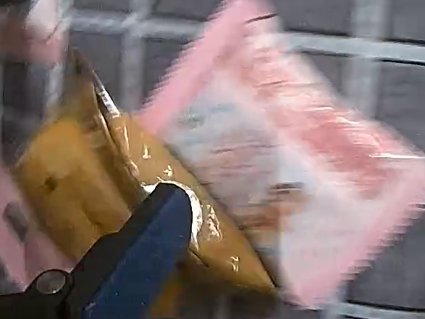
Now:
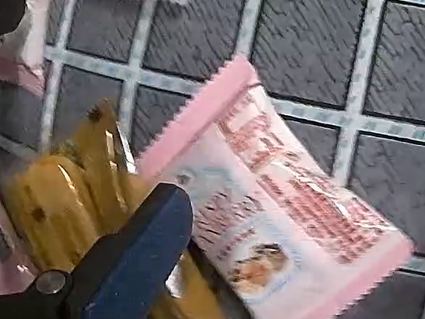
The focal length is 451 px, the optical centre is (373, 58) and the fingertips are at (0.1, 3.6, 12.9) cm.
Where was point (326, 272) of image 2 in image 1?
[348, 211]
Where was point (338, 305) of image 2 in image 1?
[364, 250]
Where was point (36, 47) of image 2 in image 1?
[42, 14]
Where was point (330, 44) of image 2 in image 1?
out of view
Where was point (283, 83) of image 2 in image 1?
[289, 14]
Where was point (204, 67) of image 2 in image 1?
[207, 6]
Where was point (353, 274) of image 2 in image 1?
[377, 212]
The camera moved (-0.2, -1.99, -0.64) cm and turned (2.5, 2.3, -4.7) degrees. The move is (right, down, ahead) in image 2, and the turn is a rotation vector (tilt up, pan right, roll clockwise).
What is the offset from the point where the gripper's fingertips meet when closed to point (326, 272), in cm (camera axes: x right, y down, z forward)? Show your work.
In image 1: (348, 211)
Lens distortion: too large to triangulate
Estimated depth: about 14.8 cm
Right of the camera: about -1.7 cm
Down from the camera: about 7.6 cm
From the fingertips = (right, down, depth) - fingertips = (-1.7, 7.6, 14.8) - (0.1, 3.6, 12.9) = (-1.8, 4.0, 1.9) cm
Between the fingers? no
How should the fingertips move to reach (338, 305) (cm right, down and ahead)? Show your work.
In image 1: (364, 250)
Lens distortion: too large to triangulate
Estimated depth: about 14.6 cm
Right of the camera: about -1.3 cm
Down from the camera: about 9.0 cm
From the fingertips = (right, down, depth) - fingertips = (-1.3, 9.0, 14.6) - (0.1, 3.6, 12.9) = (-1.4, 5.4, 1.7) cm
Between the fingers? no
